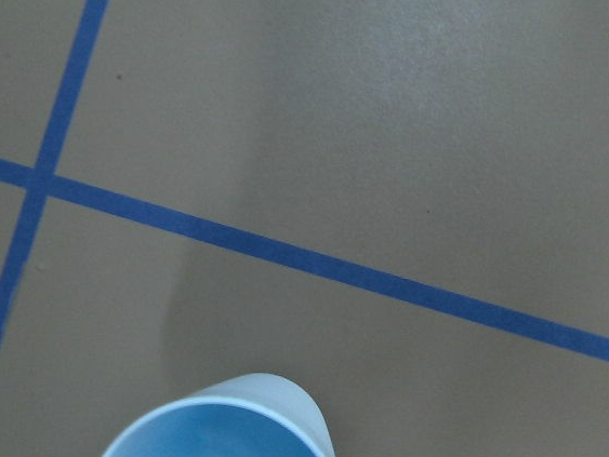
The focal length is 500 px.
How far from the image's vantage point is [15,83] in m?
0.228

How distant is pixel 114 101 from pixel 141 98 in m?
0.012

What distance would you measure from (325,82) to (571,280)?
0.142 metres

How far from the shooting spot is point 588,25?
230 millimetres

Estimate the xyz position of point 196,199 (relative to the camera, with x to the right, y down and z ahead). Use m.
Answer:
(-0.049, -0.013, 0.225)

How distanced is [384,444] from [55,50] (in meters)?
0.233

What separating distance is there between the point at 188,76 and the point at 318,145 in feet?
0.220

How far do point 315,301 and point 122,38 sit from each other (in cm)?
14.9

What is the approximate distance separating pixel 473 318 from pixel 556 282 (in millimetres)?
41

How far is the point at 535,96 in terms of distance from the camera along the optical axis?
0.749 feet

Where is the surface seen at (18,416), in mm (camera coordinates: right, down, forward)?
(-128, 84, 219)

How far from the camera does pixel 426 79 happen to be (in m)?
0.228

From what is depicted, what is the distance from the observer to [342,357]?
22.1 cm

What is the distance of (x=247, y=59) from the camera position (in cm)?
22.8

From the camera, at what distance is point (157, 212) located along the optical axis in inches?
8.83

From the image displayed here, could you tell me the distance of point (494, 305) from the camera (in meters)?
0.223

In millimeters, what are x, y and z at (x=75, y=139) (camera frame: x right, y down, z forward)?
(-104, -40, 226)

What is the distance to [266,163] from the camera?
0.741ft
